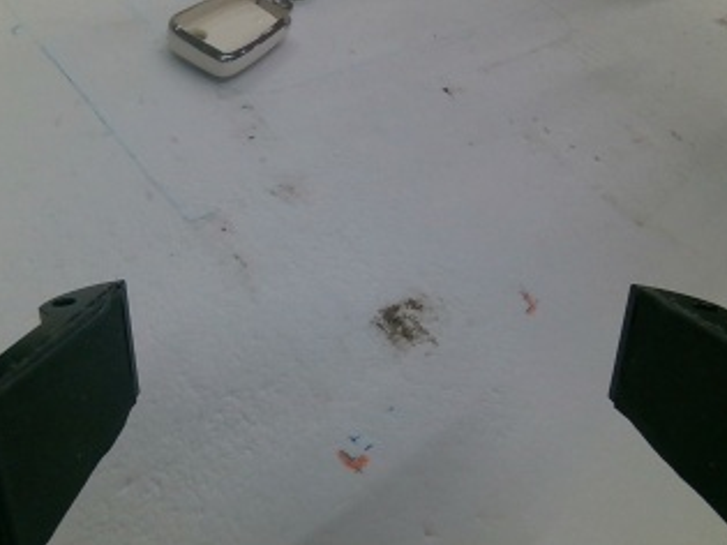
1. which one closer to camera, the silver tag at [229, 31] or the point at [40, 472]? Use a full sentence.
Weighing the silver tag at [229, 31] against the point at [40, 472] for camera distance, the nearer is the point at [40, 472].
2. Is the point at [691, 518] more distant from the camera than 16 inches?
No
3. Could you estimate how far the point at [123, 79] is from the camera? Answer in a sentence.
The distance between the camera and the point at [123, 79] comes out to 8.8 inches.
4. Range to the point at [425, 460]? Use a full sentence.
Measured from the camera, the point at [425, 460] is 6.2 inches away.
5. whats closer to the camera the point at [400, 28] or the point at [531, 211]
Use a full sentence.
For the point at [400, 28] versus the point at [531, 211], closer to the camera is the point at [531, 211].
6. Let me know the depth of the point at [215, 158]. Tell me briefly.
The point at [215, 158] is at a depth of 8.3 inches.
